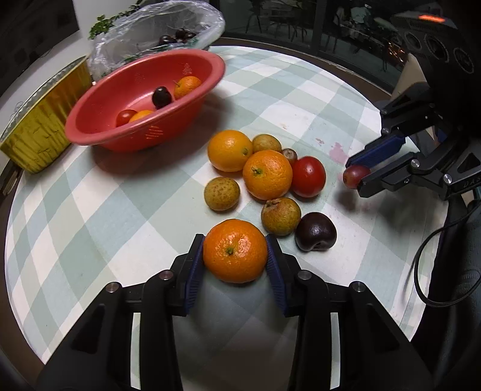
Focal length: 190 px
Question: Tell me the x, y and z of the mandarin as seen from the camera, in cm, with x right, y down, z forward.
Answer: (0.0, 3.1, 9.5)

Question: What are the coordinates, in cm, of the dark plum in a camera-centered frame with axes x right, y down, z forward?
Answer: (5.3, 2.6, 11.2)

